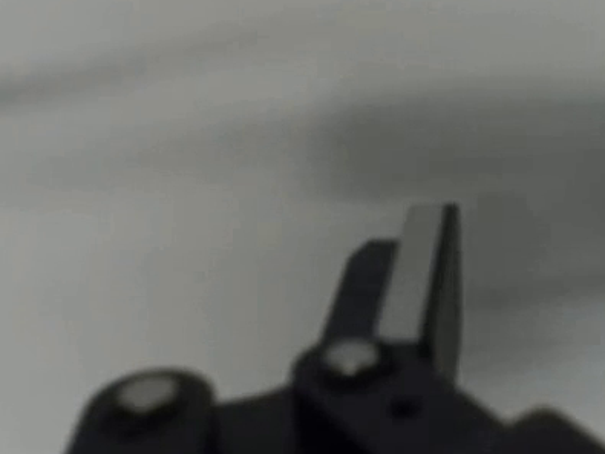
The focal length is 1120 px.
1. Camera distance of pixel (98, 299)? A rough figure will do.
208 millimeters
2. Camera-to-pixel (365, 209) range? A rough figure will do.
190 millimeters
3. Pixel (104, 411): less than 200 millimeters from camera? Reply YES or NO.
YES
4. Find the depth of pixel (549, 203). A rough figure will do.
182 millimeters
